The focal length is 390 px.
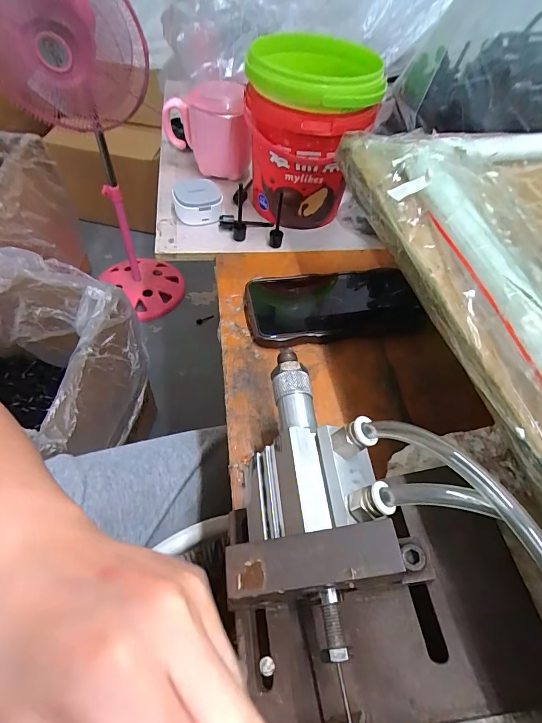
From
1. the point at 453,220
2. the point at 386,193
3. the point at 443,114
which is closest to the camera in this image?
the point at 453,220

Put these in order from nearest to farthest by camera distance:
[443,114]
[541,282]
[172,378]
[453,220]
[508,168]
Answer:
[541,282]
[453,220]
[508,168]
[443,114]
[172,378]

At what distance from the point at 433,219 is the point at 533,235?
0.202 feet

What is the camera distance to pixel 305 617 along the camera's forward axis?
20.3cm

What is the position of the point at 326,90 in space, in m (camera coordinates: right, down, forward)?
(0.049, -0.237, 0.341)

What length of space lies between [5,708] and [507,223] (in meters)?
0.313

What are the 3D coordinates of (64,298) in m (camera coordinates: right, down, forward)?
(-0.384, -0.117, 0.726)

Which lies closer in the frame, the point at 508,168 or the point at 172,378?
the point at 508,168

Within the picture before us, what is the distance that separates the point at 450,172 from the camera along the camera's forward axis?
0.252m

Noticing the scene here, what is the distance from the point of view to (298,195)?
0.424 m

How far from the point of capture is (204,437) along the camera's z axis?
0.479m

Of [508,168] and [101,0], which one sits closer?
[508,168]

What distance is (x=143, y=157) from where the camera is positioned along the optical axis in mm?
1313

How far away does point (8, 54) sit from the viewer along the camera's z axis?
770 millimetres

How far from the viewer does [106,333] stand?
67.3 cm

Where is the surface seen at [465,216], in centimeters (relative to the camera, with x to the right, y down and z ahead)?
(11.2, -8.3, 22.4)

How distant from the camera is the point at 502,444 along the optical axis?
24.1 cm

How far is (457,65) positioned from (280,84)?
19.9 cm

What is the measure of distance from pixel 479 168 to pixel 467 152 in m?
0.015

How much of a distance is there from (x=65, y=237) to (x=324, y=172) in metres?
0.972

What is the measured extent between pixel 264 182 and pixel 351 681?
1.384 ft

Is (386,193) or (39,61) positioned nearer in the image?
(386,193)

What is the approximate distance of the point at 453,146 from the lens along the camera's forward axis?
0.274 m
